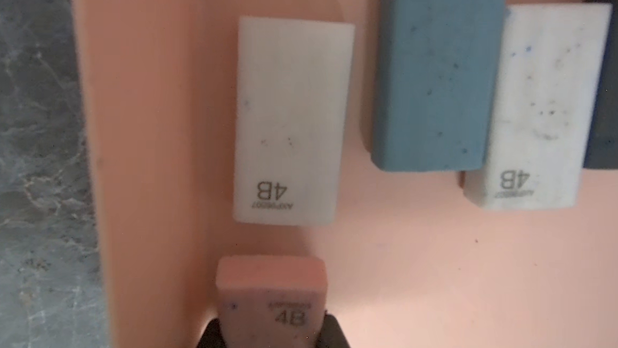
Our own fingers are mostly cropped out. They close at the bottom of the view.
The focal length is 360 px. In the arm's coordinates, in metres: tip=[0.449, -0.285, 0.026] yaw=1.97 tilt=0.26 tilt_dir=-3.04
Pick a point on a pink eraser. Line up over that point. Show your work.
Pink eraser: at (268, 289)
Where the gripper would land: (272, 342)
Error right in the picture ≈ -0.002 m
Error up in the picture ≈ 0.024 m
Picture right, in the arm's axes = (cos(yaw), sin(yaw)) = (cos(1.97), sin(1.97)) = (-0.389, 0.921)
Picture up, in the arm's axes = (-sin(yaw), cos(yaw)) = (-0.921, -0.389)
Move = error right × picture right + error up × picture up = -0.002 × (-0.389, 0.921) + 0.024 × (-0.921, -0.389) = (-0.021, -0.011) m
New position = tip + move = (0.449, -0.285) + (-0.021, -0.011) = (0.428, -0.296) m
Length of the move = √((-0.021)² + (-0.011)²) = 0.024 m
Already lined up (within 0.02 m)? 0.024 ≥ 0.02, so no
